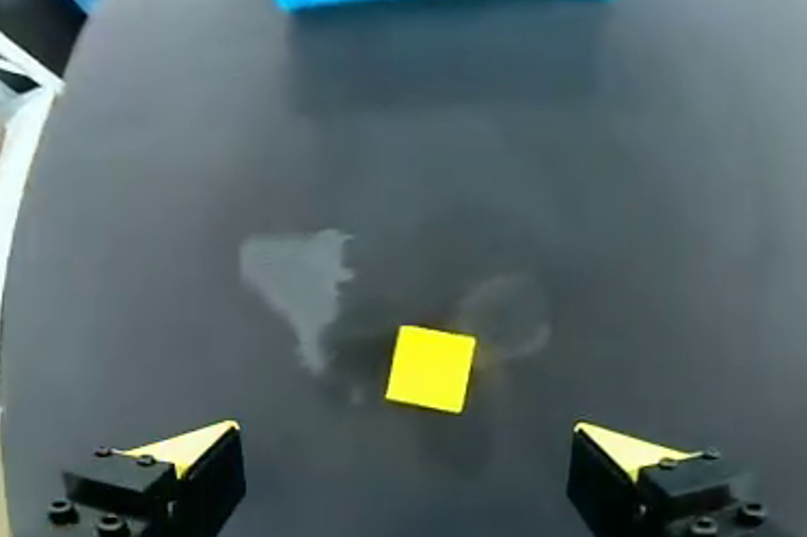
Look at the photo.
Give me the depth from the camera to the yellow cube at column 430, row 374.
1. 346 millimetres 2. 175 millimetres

2

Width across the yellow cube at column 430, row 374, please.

30 millimetres.

